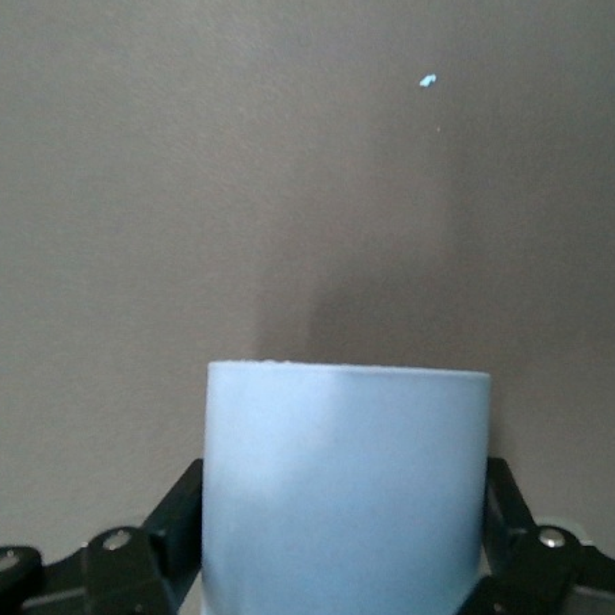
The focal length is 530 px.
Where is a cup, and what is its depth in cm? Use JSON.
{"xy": [344, 470], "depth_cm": 11.2}
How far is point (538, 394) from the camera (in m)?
0.205
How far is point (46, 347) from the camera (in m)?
0.201
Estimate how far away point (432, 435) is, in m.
0.117
